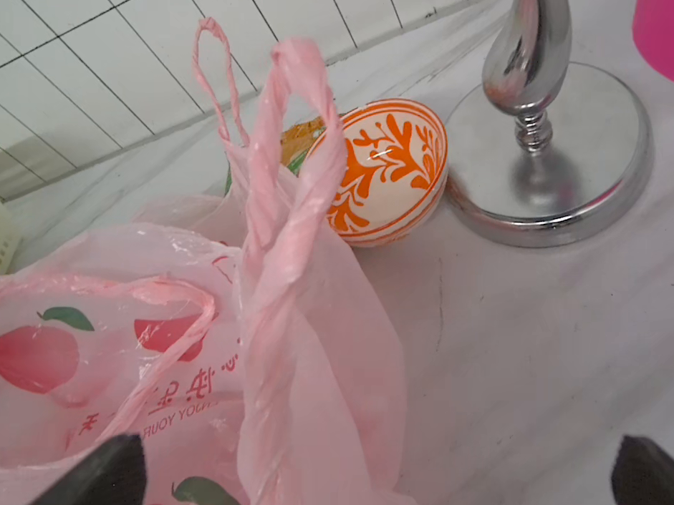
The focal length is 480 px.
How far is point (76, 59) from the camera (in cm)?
54.5
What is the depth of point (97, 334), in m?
0.289
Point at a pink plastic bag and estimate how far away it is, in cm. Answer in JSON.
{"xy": [200, 330], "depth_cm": 27.4}
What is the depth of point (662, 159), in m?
0.315
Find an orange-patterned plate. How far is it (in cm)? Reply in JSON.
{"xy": [387, 199], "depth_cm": 37.2}
